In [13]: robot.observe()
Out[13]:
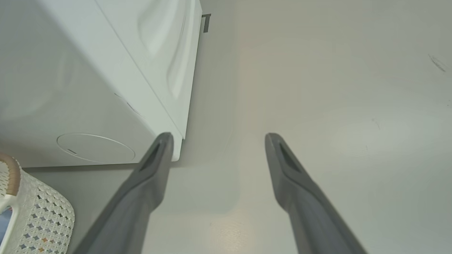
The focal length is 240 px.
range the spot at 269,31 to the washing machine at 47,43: 53.7 centimeters
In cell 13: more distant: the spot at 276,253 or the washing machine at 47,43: the spot at 276,253
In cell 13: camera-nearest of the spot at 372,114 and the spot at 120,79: the spot at 120,79
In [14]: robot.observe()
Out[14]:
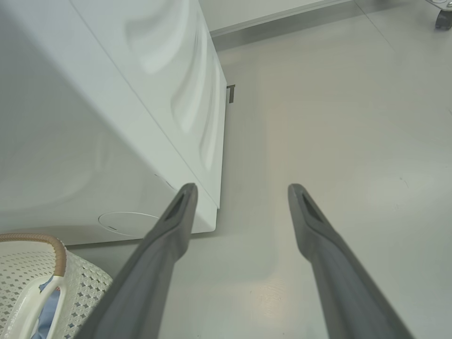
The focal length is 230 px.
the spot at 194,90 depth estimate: 43.0 centimeters
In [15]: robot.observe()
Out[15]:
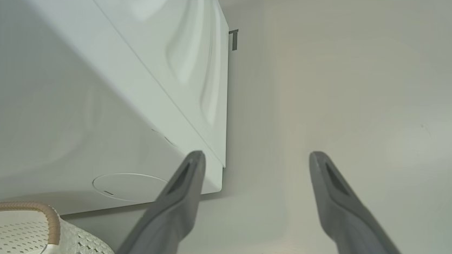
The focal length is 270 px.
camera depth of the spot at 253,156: 48.4 centimeters
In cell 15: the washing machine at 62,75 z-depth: 22.7 centimeters
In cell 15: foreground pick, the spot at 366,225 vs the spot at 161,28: the spot at 366,225
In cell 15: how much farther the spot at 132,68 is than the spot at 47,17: 7.4 centimeters
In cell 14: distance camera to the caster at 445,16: 60.6 centimeters
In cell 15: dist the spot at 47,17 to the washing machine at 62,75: 5.0 centimeters
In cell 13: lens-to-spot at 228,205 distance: 36.7 centimeters
